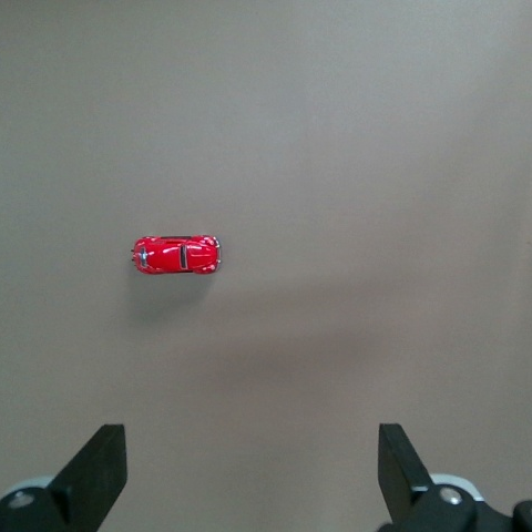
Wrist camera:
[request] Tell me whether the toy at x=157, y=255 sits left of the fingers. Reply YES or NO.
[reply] YES.
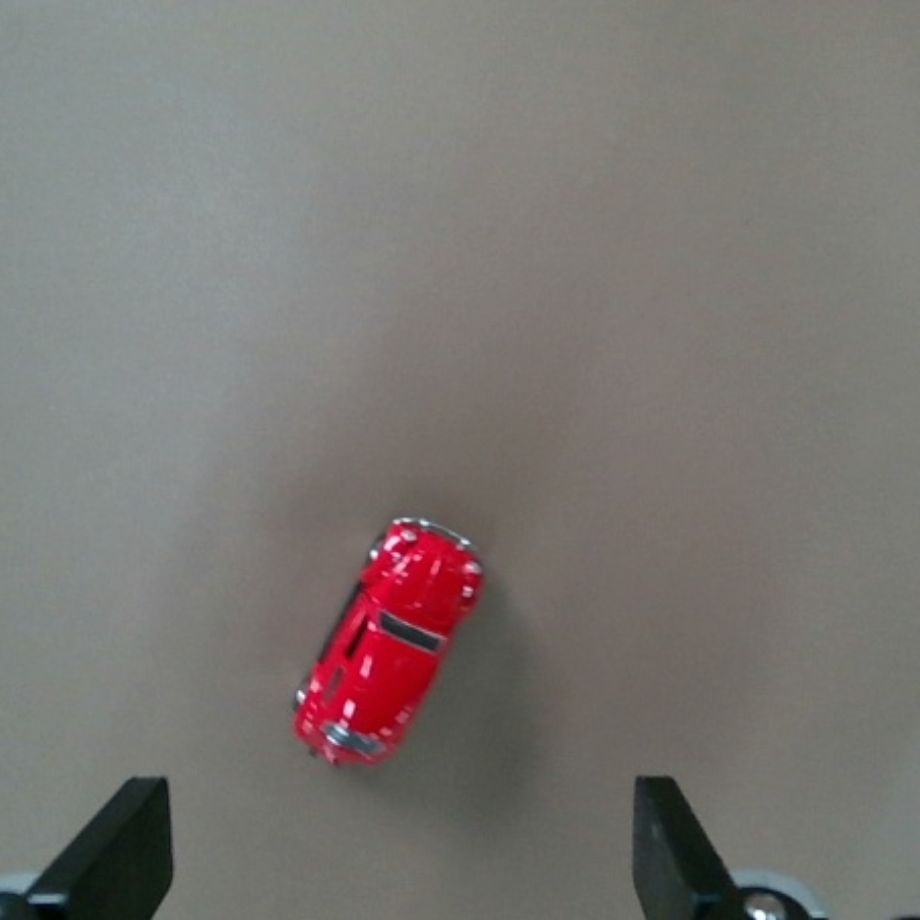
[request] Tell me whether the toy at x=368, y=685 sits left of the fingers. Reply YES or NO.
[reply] YES.
